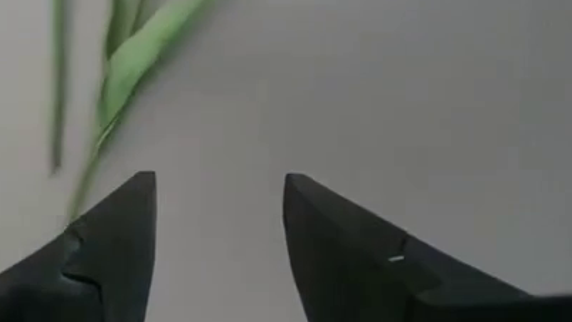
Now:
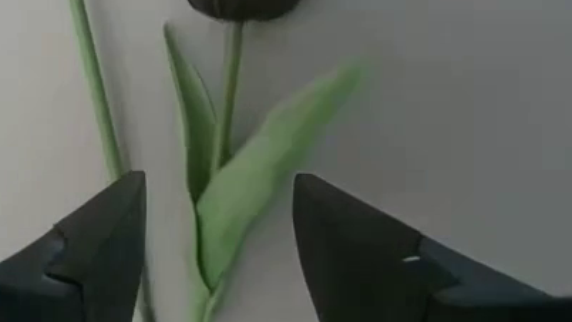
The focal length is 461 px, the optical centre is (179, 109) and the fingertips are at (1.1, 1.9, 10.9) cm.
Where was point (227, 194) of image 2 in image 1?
[130, 57]
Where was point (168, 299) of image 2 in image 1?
[74, 137]
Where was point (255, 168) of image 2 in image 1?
[150, 39]
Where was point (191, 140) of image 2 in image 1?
[113, 18]
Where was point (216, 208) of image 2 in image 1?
[121, 60]
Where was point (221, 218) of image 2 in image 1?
[123, 67]
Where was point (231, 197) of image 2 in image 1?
[132, 58]
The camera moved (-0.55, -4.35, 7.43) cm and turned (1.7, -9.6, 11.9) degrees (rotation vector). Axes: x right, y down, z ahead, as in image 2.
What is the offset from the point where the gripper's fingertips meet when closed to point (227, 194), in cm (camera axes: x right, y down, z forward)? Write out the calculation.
Match in image 1: (130, 57)
Lens distortion: small
Without the rotation = (130, 57) rotated by (-1.7, 9.6, -11.9) degrees = (199, 74)
Parallax in y = 74 − 194 = -120 px
Pixels from centre = 74 − 109 = -35 px
Depth = (focal length × move down − pixels from centre × move ahead) / parallax = (461 × (-4.35) − (-35) × 7.43) / (-120) = (-2005.35 − (-260.05)) / (-120) = -1745.3 / (-120) = 14.5 cm
Right of the camera = (x − centre x) × depth / focal length = (227 − 179) × 14.5 / 461 = 1.5 cm
Down from the camera = (y − centre y) × depth / focal length = (194 − 109) × 14.5 / 461 = 2.7 cm
From the fingertips = (right, down, depth) − fingertips = (1.5, 2.7, 14.5) − (1.1, 1.9, 10.9) = (0.4, 0.8, 3.6) cm
Would the fingertips close on that exact spot? no
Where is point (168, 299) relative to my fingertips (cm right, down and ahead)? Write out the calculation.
Match in image 1: (74, 137)
Lens distortion: small
Without the rotation = (74, 137) rotated by (-1.7, 9.6, -11.9) degrees = (161, 163)
Parallax in y = 163 − 299 = -136 px
Pixels from centre = 163 − 109 = 54 px
Depth = (focal length × move down − pixels from centre × move ahead) / parallax = (461 × (-4.35) − 54 × 7.43) / (-136) = (-2005.35 − 401.22) / (-136) = -2406.57 / (-136) = 17.7 cm
Right of the camera = (x − centre x) × depth / focal length = (168 − 179) × 17.7 / 461 = -0.4 cm
Down from the camera = (y − centre y) × depth / focal length = (299 − 109) × 17.7 / 461 = 7.3 cm
From the fingertips = (right, down, depth) − fingertips = (-0.4, 7.3, 17.7) − (1.1, 1.9, 10.9) = (-1.5, 5.4, 6.8) cm
Would the fingertips close on that exact spot? no
